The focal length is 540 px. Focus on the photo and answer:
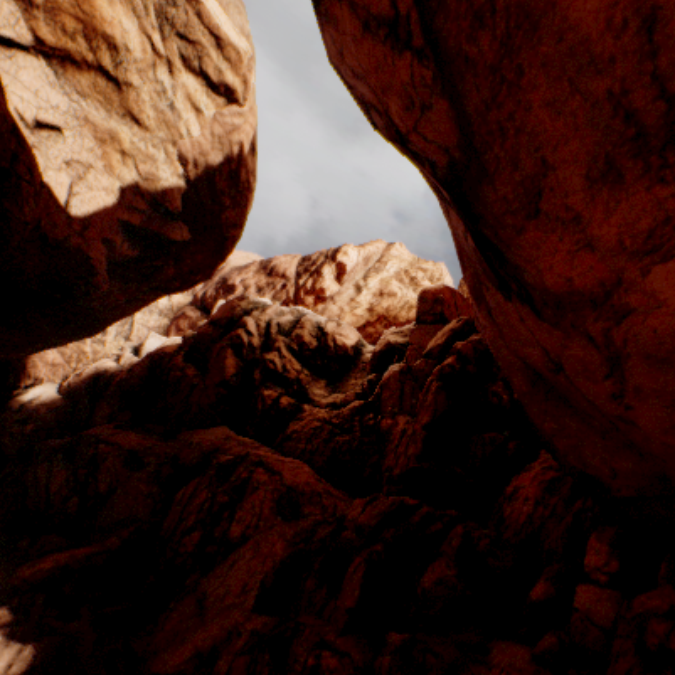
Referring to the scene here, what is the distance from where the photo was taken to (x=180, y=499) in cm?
2568

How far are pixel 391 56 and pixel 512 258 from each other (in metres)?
3.11

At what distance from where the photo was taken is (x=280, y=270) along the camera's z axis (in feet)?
147

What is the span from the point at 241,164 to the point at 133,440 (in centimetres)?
1597

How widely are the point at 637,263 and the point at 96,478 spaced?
29.2 meters

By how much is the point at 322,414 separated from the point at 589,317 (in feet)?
82.0

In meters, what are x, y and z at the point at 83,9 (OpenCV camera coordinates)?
(-7.20, -9.44, 17.73)

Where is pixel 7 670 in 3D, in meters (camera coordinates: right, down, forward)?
(-9.20, 9.50, 15.70)

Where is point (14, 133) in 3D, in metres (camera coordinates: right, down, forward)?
(-7.85, -4.94, 15.02)

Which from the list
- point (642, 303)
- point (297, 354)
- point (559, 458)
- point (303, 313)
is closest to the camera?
point (642, 303)

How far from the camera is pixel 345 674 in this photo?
501 inches

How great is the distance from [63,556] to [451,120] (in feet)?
80.7

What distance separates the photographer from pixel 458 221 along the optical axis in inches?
365

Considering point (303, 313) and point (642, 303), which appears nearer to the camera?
point (642, 303)

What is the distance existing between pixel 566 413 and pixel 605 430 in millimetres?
949

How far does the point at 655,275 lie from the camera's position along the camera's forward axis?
6.03m

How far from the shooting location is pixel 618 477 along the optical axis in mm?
9647

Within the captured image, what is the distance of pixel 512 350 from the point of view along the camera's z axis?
35.5ft

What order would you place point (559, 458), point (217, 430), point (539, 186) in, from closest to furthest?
point (539, 186) → point (559, 458) → point (217, 430)

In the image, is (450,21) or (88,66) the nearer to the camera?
(450,21)

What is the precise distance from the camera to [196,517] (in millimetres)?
22467

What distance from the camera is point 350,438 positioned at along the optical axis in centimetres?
2947

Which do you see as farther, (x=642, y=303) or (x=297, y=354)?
(x=297, y=354)
